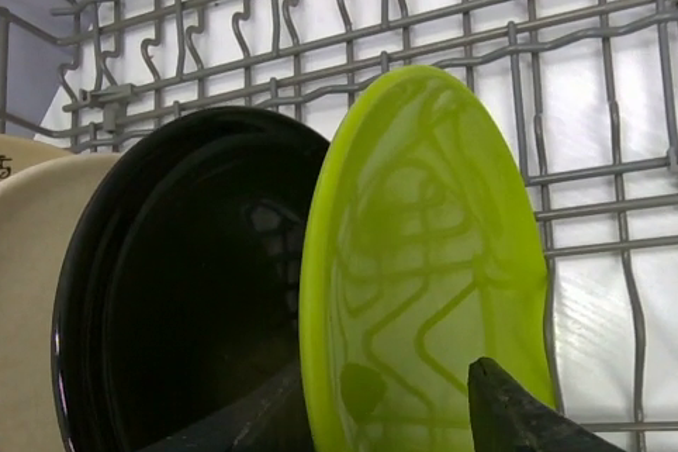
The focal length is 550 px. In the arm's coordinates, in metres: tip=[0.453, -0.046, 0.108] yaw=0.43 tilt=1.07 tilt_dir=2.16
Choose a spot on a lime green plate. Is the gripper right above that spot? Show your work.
Lime green plate: pixel (422, 279)
Spot straight below the gripper: (394, 369)
Offset right in the picture ≈ 0.006 m
Offset up in the picture ≈ 0.026 m
Picture right, in the arm's axes = (cos(yaw), sin(yaw)) = (cos(0.43), sin(0.43)) = (0.909, 0.417)
Picture up, in the arm's axes = (-sin(yaw), cos(yaw)) = (-0.417, 0.909)
Move = offset right × picture right + offset up × picture up = 0.006 × (0.909, 0.417) + 0.026 × (-0.417, 0.909) = (-0.005, 0.026) m
Target = tip + move = (0.453, -0.046) + (-0.005, 0.026) = (0.448, -0.020) m
Length of the move = √((-0.005)² + 0.026²) = 0.026 m
Lined up (within 0.02 m)? 0.026 ≥ 0.02, so no
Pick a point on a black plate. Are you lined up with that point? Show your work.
Black plate: pixel (176, 314)
Spot straight below the gripper: (394, 369)
Offset right in the picture ≈ -0.052 m
Offset up in the picture ≈ 0.014 m
Picture right, in the arm's axes = (cos(yaw), sin(yaw)) = (cos(0.43), sin(0.43)) = (0.909, 0.417)
Picture up, in the arm's axes = (-sin(yaw), cos(yaw)) = (-0.417, 0.909)
Move = offset right × picture right + offset up × picture up = -0.052 × (0.909, 0.417) + 0.014 × (-0.417, 0.909) = (-0.053, -0.009) m
Target = tip + move = (0.453, -0.046) + (-0.053, -0.009) = (0.400, -0.055) m
Length of the move = √((-0.053)² + (-0.009)²) = 0.054 m
Lined up (within 0.02 m)? 0.054 ≥ 0.02, so no
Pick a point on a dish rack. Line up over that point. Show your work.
Dish rack: pixel (663, 187)
Spot straight below the gripper: (394, 369)
Offset right in the picture ≈ 0.084 m
Offset up in the picture ≈ 0.073 m
Picture right, in the arm's axes = (cos(yaw), sin(yaw)) = (cos(0.43), sin(0.43)) = (0.909, 0.417)
Picture up, in the arm's axes = (-sin(yaw), cos(yaw)) = (-0.417, 0.909)
Move = offset right × picture right + offset up × picture up = 0.084 × (0.909, 0.417) + 0.073 × (-0.417, 0.909) = (0.046, 0.101) m
Target = tip + move = (0.453, -0.046) + (0.046, 0.101) = (0.499, 0.055) m
Length of the move = √(0.046² + 0.101²) = 0.111 m
Already lined up (within 0.02 m)? 0.111 ≥ 0.02, so no
